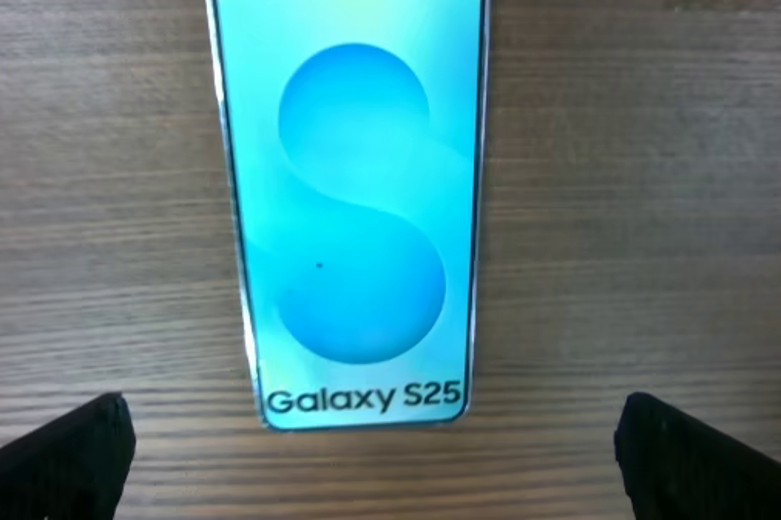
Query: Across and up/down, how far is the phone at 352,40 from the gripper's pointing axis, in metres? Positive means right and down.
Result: -0.006, -0.062
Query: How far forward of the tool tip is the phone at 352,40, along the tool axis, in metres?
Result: 0.068
